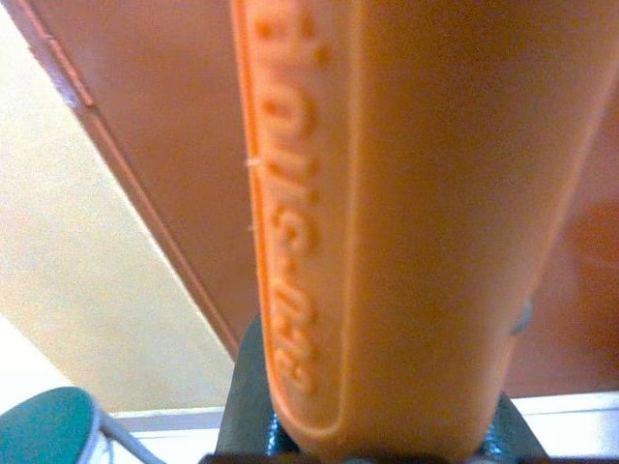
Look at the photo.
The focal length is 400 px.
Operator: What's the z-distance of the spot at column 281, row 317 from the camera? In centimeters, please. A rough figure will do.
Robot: 6 cm
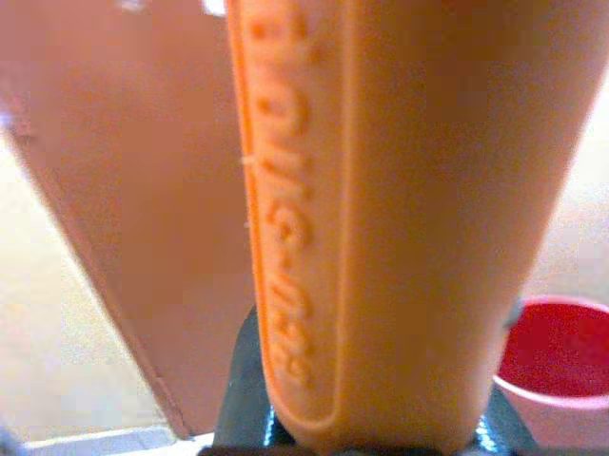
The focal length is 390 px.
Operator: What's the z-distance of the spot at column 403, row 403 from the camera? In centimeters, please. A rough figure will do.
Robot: 6 cm
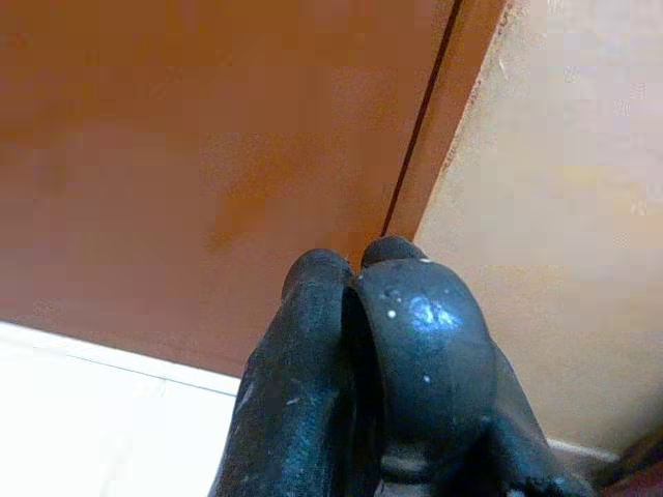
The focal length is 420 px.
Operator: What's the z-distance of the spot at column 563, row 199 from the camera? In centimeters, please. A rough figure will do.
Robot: 42 cm
